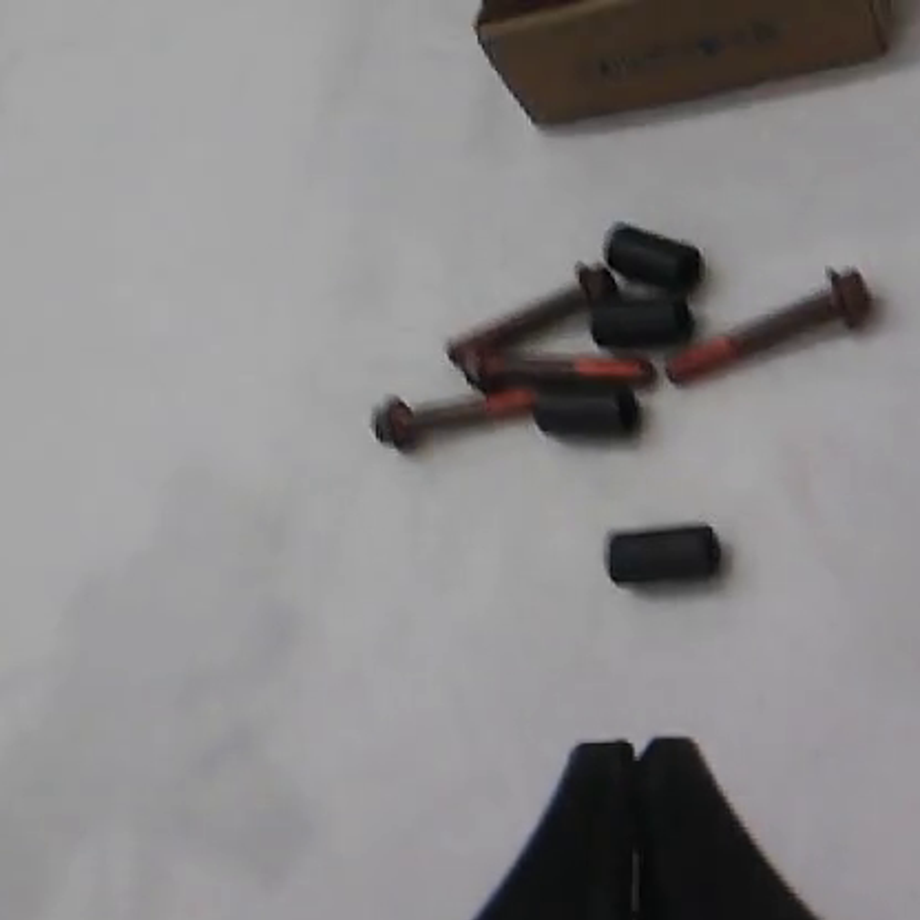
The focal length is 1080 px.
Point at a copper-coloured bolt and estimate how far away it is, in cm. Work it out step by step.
Pixel: (593, 286)
Opposite edges: (449, 351), (611, 274)
Apparent size = sqrt((611 - 449)**2 + (351 - 274)**2) = 179 px
Actual size ~ 6.8 cm
Depth = focal length * actual size / apparent size = 1080 * 6.8 / 179 = 41.0 cm
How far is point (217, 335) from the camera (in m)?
0.48
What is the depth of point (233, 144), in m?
0.53
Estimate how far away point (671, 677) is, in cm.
32.9
